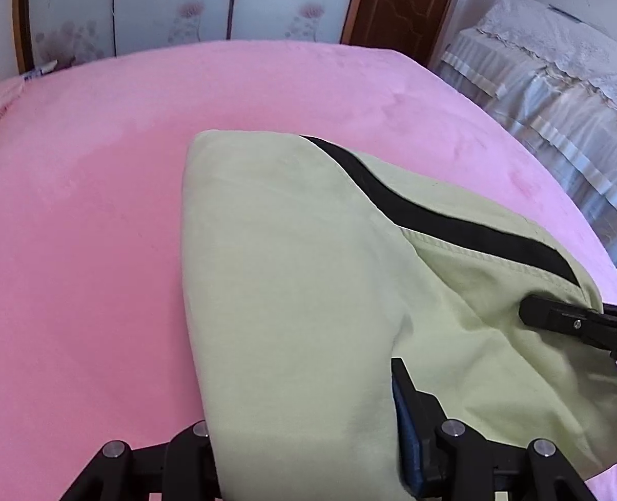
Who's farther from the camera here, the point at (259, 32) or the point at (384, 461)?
The point at (259, 32).

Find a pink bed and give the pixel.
(69, 229)

